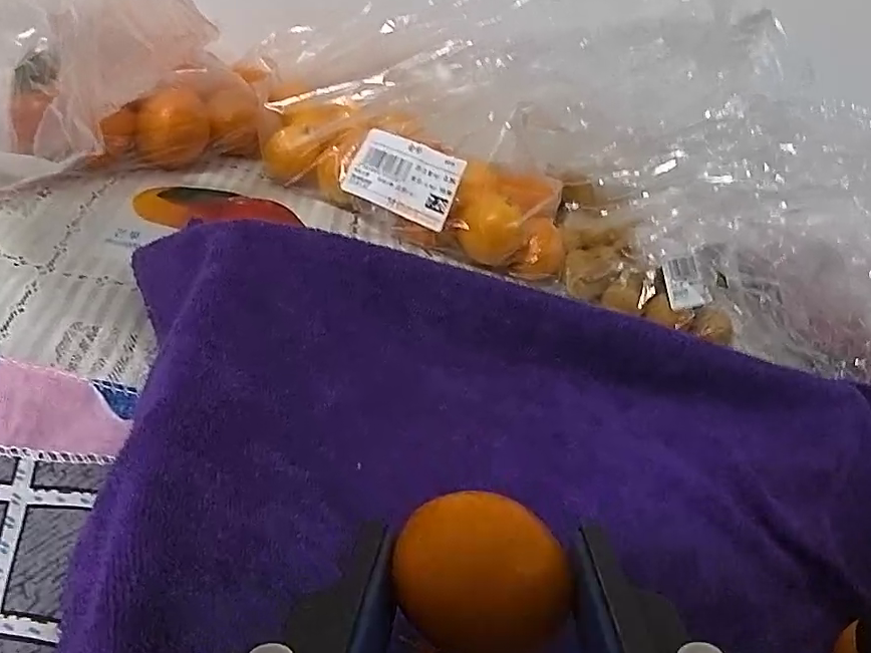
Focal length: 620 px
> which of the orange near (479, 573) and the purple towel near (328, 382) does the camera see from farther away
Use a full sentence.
Of the orange near (479, 573) and the purple towel near (328, 382), the more distant from the viewpoint is the purple towel.
